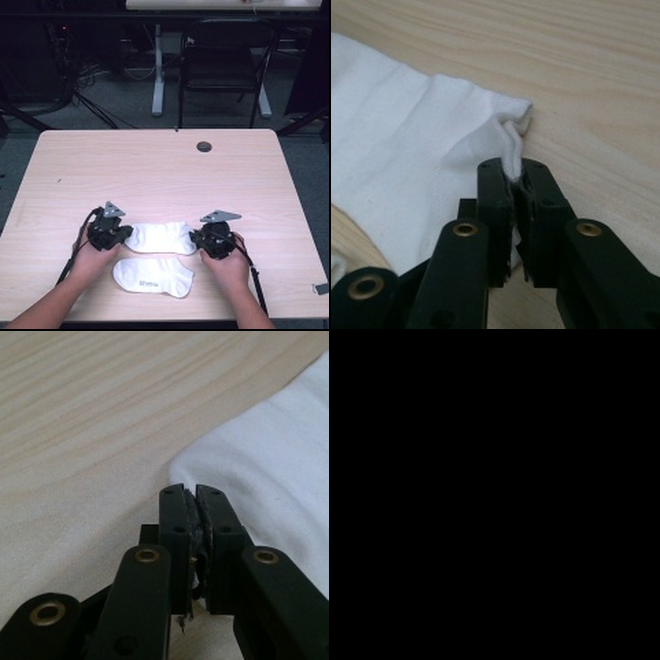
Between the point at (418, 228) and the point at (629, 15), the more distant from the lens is the point at (629, 15).
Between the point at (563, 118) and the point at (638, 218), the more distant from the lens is the point at (563, 118).
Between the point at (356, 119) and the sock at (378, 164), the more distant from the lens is the point at (356, 119).
